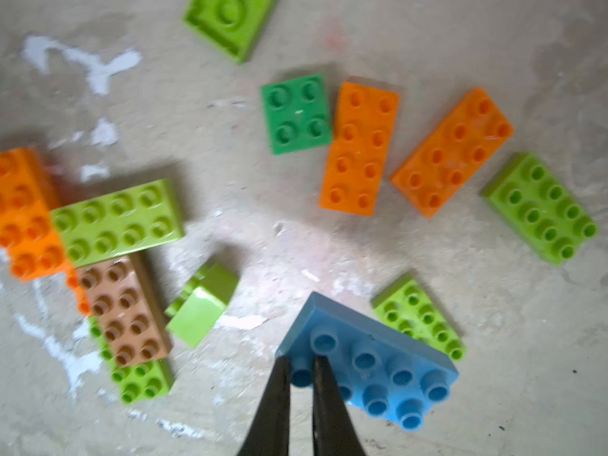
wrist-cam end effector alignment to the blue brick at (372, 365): Right 2.5 cm; up 0.5 cm
